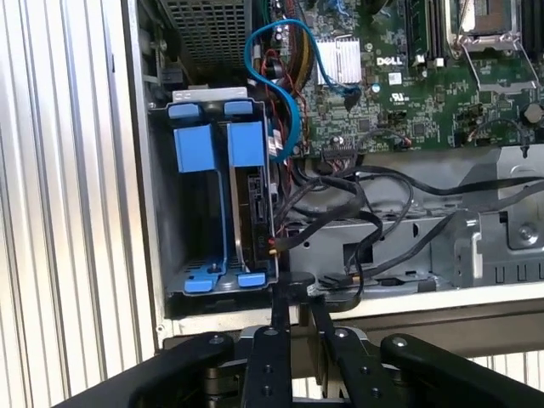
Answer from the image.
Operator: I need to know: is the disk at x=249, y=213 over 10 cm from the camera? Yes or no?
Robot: Yes
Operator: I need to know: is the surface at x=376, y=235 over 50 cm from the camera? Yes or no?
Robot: No
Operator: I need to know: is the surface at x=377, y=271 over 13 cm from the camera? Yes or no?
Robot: Yes
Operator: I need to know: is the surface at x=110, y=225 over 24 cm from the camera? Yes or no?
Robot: Yes
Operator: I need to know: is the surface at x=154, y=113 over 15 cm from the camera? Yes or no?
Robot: Yes
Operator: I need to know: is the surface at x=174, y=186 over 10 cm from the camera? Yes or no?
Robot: Yes
